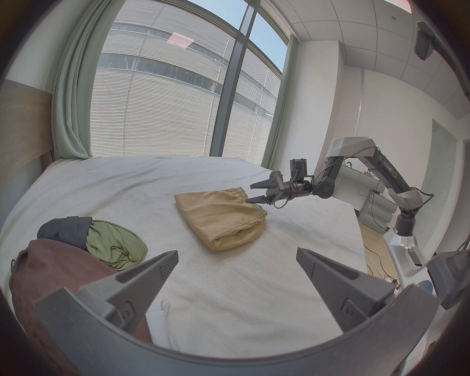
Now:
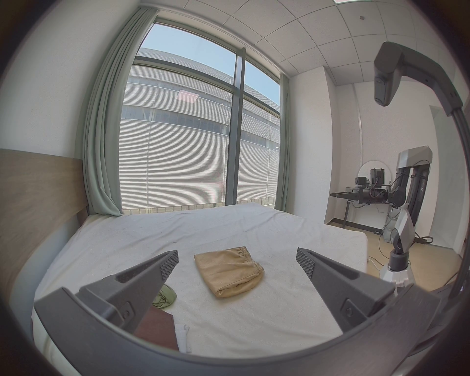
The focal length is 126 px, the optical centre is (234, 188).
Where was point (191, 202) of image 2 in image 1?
[172, 149]
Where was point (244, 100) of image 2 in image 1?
[248, 50]
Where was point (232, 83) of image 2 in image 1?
[238, 28]
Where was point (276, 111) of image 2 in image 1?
[279, 70]
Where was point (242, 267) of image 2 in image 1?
[241, 210]
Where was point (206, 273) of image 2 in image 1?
[193, 216]
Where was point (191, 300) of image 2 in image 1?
hidden
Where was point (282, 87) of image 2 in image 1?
[290, 49]
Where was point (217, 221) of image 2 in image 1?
[202, 168]
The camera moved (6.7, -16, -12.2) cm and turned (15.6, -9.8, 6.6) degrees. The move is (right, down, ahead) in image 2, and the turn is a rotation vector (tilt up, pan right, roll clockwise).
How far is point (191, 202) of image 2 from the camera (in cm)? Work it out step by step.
Same point in image 1: (172, 149)
Lens distortion: too large to triangulate
Depth by eye: about 146.4 cm
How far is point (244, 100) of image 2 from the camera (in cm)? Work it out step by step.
Same point in image 1: (248, 50)
Lens distortion: too large to triangulate
Depth by eye: about 170.2 cm
